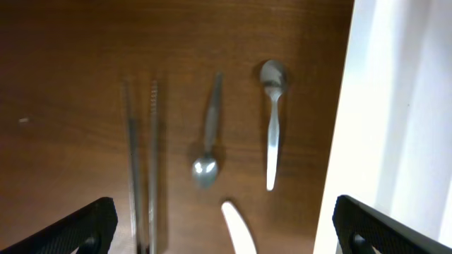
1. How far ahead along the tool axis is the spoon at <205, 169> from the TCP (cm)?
roughly 14.1 cm
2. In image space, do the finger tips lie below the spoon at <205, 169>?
yes
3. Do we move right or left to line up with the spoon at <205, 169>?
left
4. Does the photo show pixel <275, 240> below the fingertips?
yes
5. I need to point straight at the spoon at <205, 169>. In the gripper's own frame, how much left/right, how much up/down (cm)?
left: 2.4 cm and down: 8.4 cm
